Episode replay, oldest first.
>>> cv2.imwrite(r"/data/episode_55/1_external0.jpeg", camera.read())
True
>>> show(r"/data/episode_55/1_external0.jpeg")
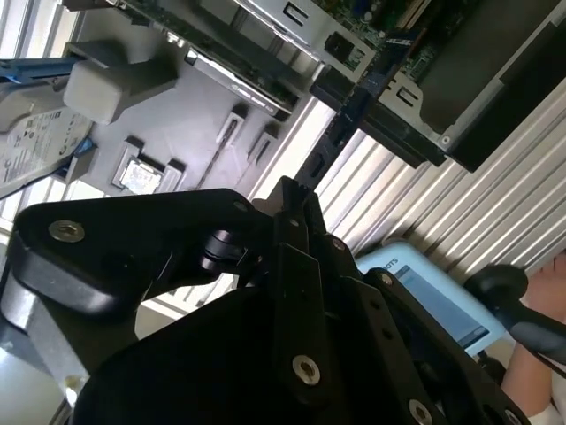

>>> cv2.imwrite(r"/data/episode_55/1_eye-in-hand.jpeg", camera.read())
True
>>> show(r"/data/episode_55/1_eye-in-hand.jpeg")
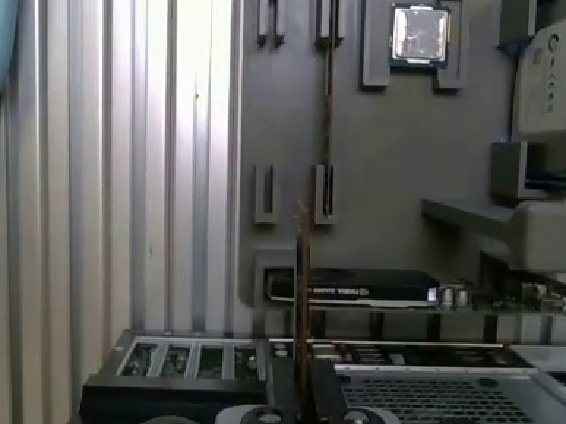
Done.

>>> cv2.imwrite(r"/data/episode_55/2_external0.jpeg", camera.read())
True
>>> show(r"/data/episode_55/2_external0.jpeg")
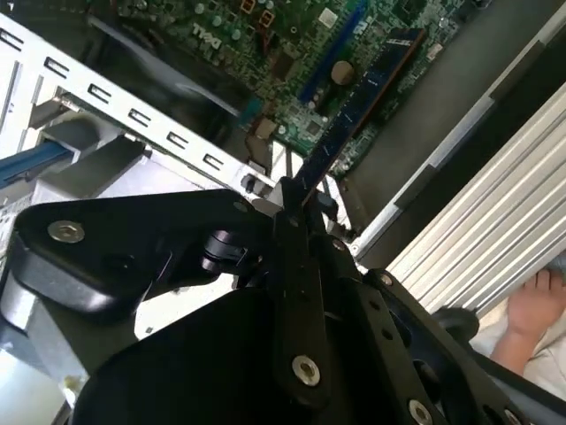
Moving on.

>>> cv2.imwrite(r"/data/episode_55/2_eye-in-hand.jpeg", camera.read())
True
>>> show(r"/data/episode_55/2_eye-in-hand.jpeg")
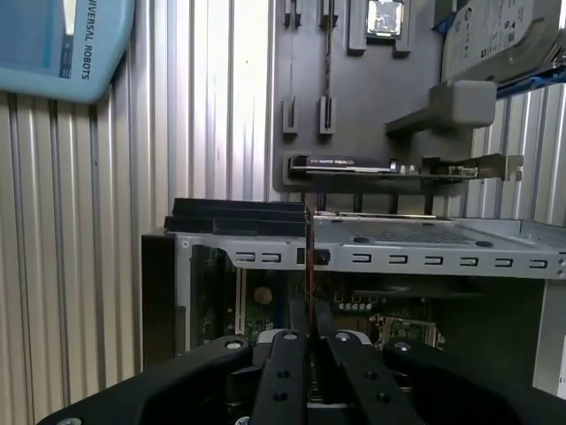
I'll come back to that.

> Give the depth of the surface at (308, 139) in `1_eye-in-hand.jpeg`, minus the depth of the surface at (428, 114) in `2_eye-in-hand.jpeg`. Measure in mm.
99mm
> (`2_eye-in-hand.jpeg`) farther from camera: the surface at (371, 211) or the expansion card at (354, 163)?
the surface at (371, 211)
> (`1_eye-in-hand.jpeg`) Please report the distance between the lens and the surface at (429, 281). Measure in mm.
~318mm
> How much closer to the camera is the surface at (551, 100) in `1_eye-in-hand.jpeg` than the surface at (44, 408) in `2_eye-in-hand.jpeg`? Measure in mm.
63mm
